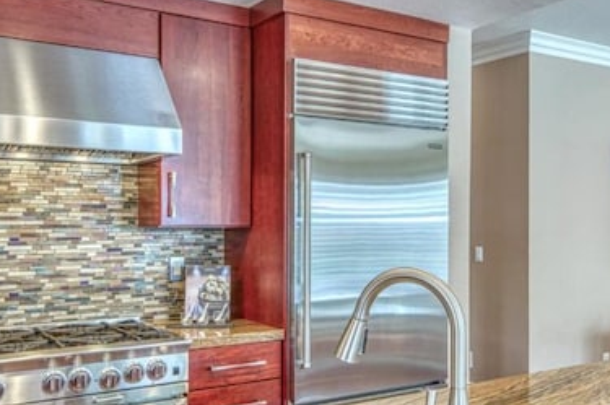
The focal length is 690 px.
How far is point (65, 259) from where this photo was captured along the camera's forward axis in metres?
3.11

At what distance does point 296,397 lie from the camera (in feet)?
9.75

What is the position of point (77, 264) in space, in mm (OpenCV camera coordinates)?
(-1010, 274, 3140)

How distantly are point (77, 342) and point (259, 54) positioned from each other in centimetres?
150

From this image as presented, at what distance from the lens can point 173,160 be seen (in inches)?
121

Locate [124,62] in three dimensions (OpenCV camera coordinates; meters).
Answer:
(-0.76, -0.59, 2.97)

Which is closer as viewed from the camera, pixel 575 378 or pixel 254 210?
pixel 575 378

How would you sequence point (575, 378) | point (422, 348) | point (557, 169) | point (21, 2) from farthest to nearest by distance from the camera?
point (557, 169), point (422, 348), point (21, 2), point (575, 378)

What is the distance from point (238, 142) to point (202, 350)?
99cm

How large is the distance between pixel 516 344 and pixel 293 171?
256 cm

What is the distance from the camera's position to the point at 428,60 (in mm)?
3467

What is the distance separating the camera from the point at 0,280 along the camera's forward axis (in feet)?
9.76

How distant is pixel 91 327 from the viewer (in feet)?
9.90

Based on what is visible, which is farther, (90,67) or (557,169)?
(557,169)

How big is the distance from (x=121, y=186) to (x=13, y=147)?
52 centimetres

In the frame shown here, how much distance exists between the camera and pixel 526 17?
4.21 m

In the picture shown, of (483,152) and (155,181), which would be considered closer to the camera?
(155,181)

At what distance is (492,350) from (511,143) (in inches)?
58.5

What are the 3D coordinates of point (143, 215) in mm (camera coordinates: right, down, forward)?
(-736, 59, 3218)

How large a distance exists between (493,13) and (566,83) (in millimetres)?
1827

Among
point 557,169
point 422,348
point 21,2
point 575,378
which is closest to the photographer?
point 575,378

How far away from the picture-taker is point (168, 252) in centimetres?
337

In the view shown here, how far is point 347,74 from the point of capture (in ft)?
10.4
